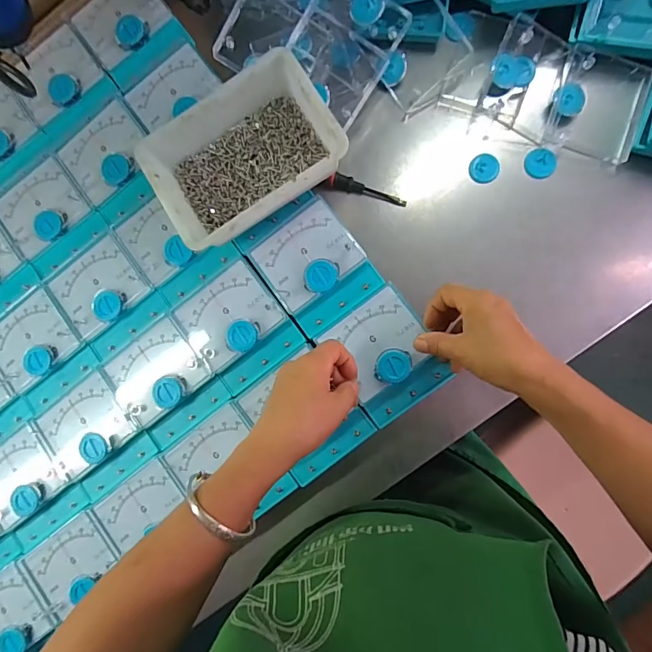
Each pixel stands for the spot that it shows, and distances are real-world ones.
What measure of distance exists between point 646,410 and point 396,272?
3.385ft

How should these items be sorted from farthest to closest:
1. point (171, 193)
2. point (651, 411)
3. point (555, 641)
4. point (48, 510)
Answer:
point (651, 411)
point (48, 510)
point (171, 193)
point (555, 641)

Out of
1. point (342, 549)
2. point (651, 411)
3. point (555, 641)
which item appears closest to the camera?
point (555, 641)

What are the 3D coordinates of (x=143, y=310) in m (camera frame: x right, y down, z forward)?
(-0.196, -0.017, 0.455)

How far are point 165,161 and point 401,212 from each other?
0.25 meters

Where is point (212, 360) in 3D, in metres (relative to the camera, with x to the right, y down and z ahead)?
(-0.118, 0.036, 0.442)

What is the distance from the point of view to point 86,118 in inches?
18.46

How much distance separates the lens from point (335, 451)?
43.2cm

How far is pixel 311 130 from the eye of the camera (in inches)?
16.58

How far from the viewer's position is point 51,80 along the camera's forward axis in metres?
0.46

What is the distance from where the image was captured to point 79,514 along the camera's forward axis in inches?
17.78

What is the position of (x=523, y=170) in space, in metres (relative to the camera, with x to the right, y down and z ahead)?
(0.208, -0.164, 0.445)

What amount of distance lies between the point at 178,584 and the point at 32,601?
0.31 m

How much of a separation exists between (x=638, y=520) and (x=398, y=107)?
43.6 centimetres

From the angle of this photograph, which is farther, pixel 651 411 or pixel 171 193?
pixel 651 411

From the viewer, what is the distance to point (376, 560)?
25.1 centimetres

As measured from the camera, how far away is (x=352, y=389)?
1.272ft

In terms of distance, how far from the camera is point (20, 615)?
0.45 meters

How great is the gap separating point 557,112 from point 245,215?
332mm

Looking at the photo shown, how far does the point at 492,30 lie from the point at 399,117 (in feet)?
0.41

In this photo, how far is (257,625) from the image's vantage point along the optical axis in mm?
218

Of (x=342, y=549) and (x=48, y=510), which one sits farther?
(x=48, y=510)

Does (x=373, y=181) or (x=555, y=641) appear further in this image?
(x=373, y=181)
